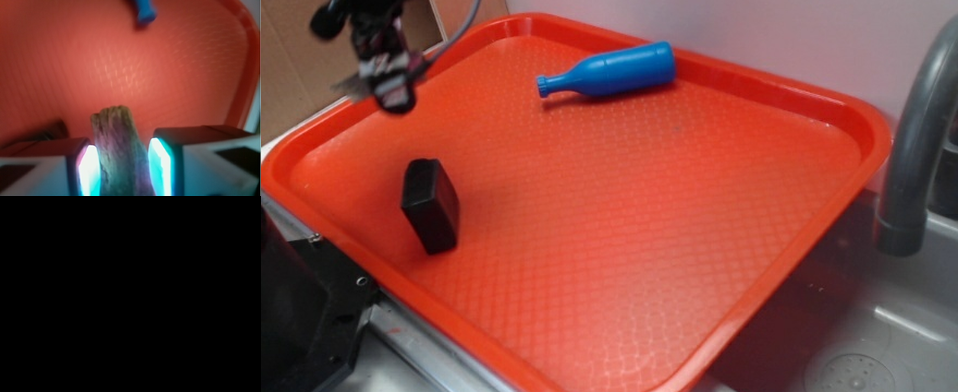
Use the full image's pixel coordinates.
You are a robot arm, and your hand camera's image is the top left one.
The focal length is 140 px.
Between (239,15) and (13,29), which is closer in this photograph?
(13,29)

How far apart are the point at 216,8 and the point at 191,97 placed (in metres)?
0.12

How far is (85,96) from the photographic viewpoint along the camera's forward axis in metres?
0.13

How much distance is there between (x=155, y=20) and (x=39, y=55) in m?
0.12

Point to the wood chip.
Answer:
[118, 151]

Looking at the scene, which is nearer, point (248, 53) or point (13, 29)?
point (13, 29)

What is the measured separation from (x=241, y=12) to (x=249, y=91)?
103 mm

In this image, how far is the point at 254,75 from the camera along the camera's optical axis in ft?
0.52

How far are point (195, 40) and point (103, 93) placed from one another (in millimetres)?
119

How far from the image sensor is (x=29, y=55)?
0.12m

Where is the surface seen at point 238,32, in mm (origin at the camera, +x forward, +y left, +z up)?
(157, -149, 88)

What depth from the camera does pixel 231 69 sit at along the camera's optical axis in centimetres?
15.6

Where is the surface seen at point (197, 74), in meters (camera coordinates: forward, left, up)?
(0.149, -0.083, 0.029)

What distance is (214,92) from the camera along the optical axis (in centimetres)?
15.3

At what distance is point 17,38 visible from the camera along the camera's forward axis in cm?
12.0

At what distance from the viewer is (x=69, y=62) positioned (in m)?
0.13

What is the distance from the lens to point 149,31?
139mm
